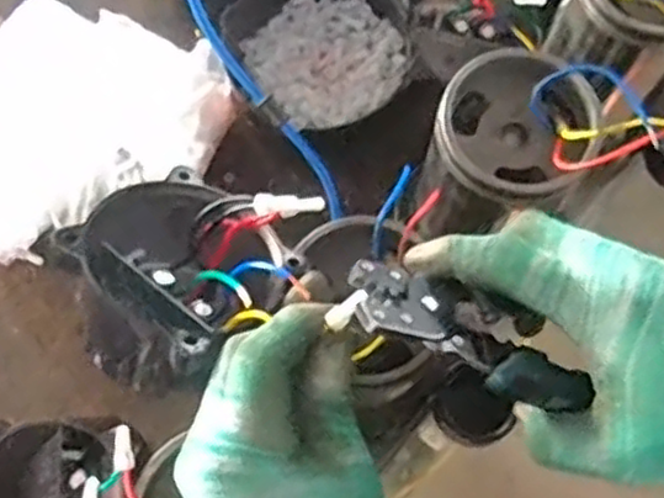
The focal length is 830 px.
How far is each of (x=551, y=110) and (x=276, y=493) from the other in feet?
0.94

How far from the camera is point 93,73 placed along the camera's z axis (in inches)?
24.77

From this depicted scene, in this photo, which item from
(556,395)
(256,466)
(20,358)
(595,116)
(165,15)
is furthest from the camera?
(165,15)

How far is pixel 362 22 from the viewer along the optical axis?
66.7 cm

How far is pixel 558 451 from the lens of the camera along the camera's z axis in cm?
34.4

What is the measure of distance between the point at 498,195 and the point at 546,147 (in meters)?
0.05

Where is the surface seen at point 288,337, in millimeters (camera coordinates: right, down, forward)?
(-18, 36, 336)

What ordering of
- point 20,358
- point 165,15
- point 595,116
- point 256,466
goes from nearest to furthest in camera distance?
point 256,466 < point 595,116 < point 20,358 < point 165,15

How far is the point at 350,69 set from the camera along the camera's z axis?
0.66 m

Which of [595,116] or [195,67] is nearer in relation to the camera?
[595,116]

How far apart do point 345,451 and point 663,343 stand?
133 millimetres

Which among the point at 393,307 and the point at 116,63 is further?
the point at 116,63

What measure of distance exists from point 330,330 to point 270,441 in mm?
55

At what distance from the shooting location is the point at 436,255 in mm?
361

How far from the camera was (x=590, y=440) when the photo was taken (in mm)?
337

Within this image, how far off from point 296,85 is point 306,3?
0.08m

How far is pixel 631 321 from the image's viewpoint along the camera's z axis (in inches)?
12.99

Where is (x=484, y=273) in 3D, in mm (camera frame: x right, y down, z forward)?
(64, 10, 350)

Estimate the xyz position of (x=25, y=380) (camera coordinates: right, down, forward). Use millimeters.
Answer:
(-215, 92, 581)

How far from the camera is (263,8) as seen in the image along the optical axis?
66.3 cm

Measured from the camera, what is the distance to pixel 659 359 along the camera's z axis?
0.33m

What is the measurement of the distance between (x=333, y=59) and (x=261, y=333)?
0.38 metres

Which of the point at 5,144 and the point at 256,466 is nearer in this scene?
the point at 256,466
